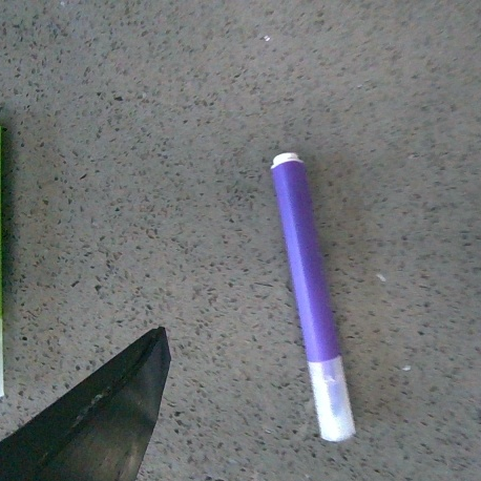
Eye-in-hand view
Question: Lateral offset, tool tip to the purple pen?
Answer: 0.1 inches left

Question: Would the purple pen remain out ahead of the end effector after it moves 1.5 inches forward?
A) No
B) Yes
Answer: B)

